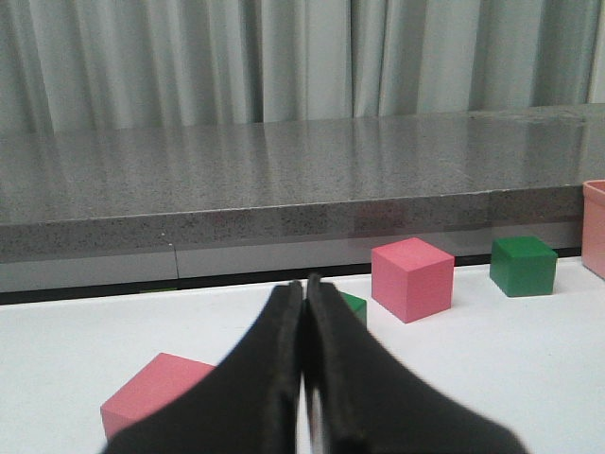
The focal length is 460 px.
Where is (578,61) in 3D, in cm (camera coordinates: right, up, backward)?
(66.8, 35.0, -113.6)

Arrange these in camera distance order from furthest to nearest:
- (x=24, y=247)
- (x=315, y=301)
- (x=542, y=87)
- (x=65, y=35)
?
(x=542, y=87) > (x=65, y=35) > (x=24, y=247) > (x=315, y=301)

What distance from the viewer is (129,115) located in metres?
1.073

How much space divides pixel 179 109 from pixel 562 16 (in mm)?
943

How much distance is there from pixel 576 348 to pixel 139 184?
1.779ft

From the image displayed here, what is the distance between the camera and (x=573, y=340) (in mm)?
433

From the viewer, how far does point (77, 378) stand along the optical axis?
1.339 ft

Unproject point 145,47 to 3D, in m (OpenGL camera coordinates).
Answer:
(-0.359, 0.359, -1.058)

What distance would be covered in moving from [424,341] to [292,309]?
0.367 metres

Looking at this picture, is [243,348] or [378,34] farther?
[378,34]

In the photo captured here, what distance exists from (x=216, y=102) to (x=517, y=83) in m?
0.741

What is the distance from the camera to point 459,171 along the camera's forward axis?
25.30 inches

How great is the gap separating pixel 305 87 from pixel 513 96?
52.3 cm

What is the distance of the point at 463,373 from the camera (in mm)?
395

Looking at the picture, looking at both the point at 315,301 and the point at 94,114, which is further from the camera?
the point at 94,114

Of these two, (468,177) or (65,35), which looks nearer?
(468,177)

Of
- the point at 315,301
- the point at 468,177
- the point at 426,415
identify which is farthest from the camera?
the point at 468,177

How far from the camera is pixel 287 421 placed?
72 mm

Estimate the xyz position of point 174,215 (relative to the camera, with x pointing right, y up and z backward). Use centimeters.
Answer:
(-14.5, -1.0, -52.3)

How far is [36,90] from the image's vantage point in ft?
3.471

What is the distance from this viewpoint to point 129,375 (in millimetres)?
410

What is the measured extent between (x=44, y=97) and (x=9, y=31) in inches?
5.92

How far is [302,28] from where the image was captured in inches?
41.66
